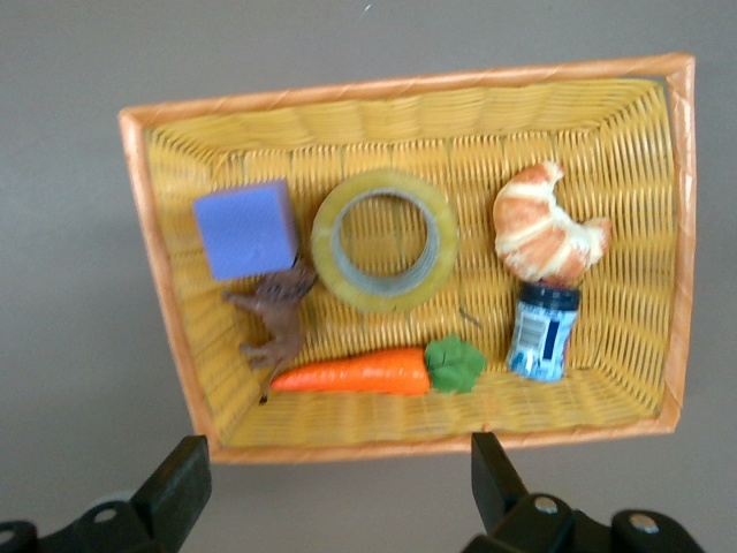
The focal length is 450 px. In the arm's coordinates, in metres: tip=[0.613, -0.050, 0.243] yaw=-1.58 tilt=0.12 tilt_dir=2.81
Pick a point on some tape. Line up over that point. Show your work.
Tape: at (370, 293)
Going straight down, the gripper lands at: (363, 298)
Offset right in the picture ~ 0.005 m
Offset up in the picture ~ 0.004 m
Picture right, in the arm's axes = (cos(yaw), sin(yaw)) = (cos(-1.58), sin(-1.58)) = (-0.009, -1.000)
Picture up, in the arm's axes = (-sin(yaw), cos(yaw)) = (1.000, -0.009)
Move = offset right * picture right + offset up * picture up = 0.005 * (-0.009, -1.000) + 0.004 * (1.000, -0.009) = (0.004, -0.005) m
Goal = tip + move = (0.613, -0.050) + (0.004, -0.005) = (0.617, -0.055) m
Distance to move = sqrt(0.004**2 + (-0.005)**2) = 0.006 m
Lined up before moving (within 0.02 m)? 0.006 < 0.02, so yes
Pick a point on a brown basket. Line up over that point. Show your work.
Brown basket: at (613, 120)
Going straight down, the gripper lands at: (363, 298)
Offset right in the picture ~ 0.192 m
Offset up in the picture ~ 0.134 m
Picture right, in the arm's axes = (cos(yaw), sin(yaw)) = (cos(-1.58), sin(-1.58)) = (-0.009, -1.000)
Picture up, in the arm's axes = (-sin(yaw), cos(yaw)) = (1.000, -0.009)
Move = offset right * picture right + offset up * picture up = 0.192 * (-0.009, -1.000) + 0.134 * (1.000, -0.009) = (0.132, -0.193) m
Goal = tip + move = (0.613, -0.050) + (0.132, -0.193) = (0.745, -0.243) m
Distance to move = sqrt(0.132**2 + (-0.193)**2) = 0.234 m
Lined up before moving (within 0.02 m)? 0.234 >= 0.02, so no
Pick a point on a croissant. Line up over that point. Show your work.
Croissant: at (541, 244)
Going straight down, the gripper lands at: (363, 298)
Offset right in the picture ~ 0.136 m
Offset up in the picture ~ 0.041 m
Picture right, in the arm's axes = (cos(yaw), sin(yaw)) = (cos(-1.58), sin(-1.58)) = (-0.009, -1.000)
Picture up, in the arm's axes = (-sin(yaw), cos(yaw)) = (1.000, -0.009)
Move = offset right * picture right + offset up * picture up = 0.136 * (-0.009, -1.000) + 0.041 * (1.000, -0.009) = (0.040, -0.136) m
Goal = tip + move = (0.613, -0.050) + (0.040, -0.136) = (0.653, -0.186) m
Distance to move = sqrt(0.040**2 + (-0.136)**2) = 0.142 m
Lined up before moving (within 0.02 m)? 0.142 >= 0.02, so no
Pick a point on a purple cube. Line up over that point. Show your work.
Purple cube: at (247, 221)
Going straight down, the gripper lands at: (363, 298)
Offset right in the picture ~ -0.082 m
Offset up in the picture ~ 0.063 m
Picture right, in the arm's axes = (cos(yaw), sin(yaw)) = (cos(-1.58), sin(-1.58)) = (-0.009, -1.000)
Picture up, in the arm's axes = (-sin(yaw), cos(yaw)) = (1.000, -0.009)
Move = offset right * picture right + offset up * picture up = -0.082 * (-0.009, -1.000) + 0.063 * (1.000, -0.009) = (0.064, 0.081) m
Goal = tip + move = (0.613, -0.050) + (0.064, 0.081) = (0.677, 0.031) m
Distance to move = sqrt(0.064**2 + 0.081**2) = 0.103 m
Lined up before moving (within 0.02 m)? 0.103 >= 0.02, so no
